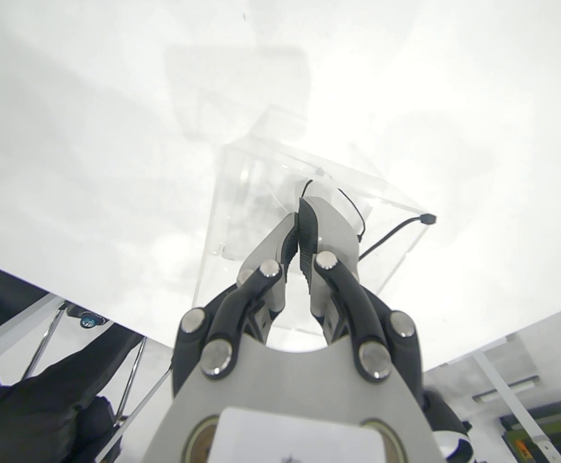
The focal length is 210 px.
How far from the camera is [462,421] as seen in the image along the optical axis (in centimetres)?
188.6

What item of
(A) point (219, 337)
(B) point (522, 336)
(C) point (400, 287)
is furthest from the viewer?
(B) point (522, 336)

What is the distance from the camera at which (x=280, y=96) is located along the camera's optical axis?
100mm

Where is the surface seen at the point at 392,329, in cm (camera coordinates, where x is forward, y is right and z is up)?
(6.9, 3.7, -3.2)

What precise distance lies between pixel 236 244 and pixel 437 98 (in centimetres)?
14.9

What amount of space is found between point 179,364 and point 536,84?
0.660 ft

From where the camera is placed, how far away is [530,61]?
0.084 metres

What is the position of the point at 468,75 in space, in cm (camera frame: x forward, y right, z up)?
(9.0, 9.6, 7.9)

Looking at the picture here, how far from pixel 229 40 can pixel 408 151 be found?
0.360 feet

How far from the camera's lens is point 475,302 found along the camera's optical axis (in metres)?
0.176

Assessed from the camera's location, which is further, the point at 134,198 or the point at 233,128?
the point at 134,198

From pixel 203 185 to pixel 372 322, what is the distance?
11.4cm

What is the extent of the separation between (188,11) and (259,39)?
0.104 ft

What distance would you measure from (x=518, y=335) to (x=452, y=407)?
0.958 m

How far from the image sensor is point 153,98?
0.105m

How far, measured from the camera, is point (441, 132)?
10.4 cm

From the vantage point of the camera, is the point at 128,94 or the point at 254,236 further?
the point at 254,236

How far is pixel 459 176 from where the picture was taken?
11.8 cm

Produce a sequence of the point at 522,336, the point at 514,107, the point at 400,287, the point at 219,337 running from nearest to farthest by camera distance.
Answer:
the point at 219,337
the point at 514,107
the point at 400,287
the point at 522,336

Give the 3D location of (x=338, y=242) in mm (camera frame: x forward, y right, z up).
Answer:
(89, 26, -4)

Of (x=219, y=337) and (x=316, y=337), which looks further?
(x=316, y=337)

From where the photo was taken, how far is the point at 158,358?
1.484m

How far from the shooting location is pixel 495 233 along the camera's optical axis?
138mm
